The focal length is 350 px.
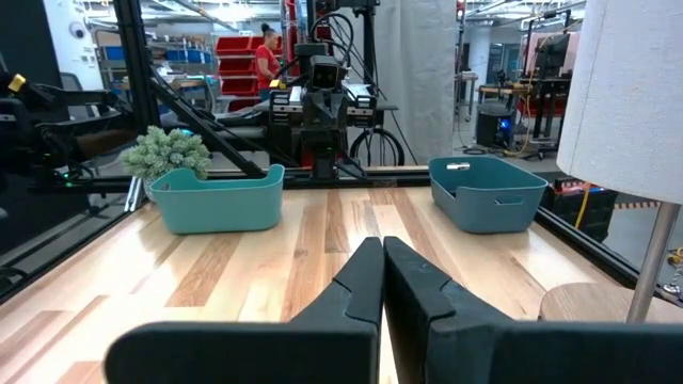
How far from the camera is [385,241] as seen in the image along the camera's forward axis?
10.1 cm

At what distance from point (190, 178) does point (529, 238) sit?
1.919 ft

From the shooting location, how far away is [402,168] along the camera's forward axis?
79.1 centimetres

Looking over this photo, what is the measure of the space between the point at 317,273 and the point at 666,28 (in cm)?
37.5

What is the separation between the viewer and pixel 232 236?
1.734ft

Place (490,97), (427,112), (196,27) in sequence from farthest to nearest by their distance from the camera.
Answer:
(490,97) > (196,27) > (427,112)

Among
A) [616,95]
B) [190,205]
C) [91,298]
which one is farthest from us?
[190,205]

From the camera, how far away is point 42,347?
322 mm

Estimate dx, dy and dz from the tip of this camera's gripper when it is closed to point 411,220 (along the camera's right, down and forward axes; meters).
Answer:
(0.097, 0.025, 0.459)

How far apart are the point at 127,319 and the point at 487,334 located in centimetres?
41.3

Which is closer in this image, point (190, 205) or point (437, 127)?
point (190, 205)

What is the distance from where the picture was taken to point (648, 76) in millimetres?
211

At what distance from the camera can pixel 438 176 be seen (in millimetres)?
698

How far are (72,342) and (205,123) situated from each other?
497 millimetres

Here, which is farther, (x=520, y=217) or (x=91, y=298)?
(x=520, y=217)

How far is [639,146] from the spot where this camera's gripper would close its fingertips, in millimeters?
215

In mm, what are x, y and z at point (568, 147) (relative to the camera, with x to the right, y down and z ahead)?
(170, -35, 262)

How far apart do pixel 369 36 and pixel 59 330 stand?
140.8 centimetres

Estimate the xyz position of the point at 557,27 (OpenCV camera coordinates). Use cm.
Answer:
(239.0, -188.1, 386.1)

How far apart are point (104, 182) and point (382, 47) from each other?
1.794m

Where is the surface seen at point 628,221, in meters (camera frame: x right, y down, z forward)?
(1.970, 0.192, 2.388)

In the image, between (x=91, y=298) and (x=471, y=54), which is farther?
(x=471, y=54)

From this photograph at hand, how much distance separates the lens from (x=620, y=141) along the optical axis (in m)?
0.227

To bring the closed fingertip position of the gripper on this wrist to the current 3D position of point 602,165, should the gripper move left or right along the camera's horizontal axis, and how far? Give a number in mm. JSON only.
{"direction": "right", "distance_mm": 167}

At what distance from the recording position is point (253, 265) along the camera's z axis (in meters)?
0.449

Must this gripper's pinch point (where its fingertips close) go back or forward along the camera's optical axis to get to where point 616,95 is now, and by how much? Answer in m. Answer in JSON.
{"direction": "forward", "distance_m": 0.116}

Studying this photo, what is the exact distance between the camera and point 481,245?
48.3 centimetres
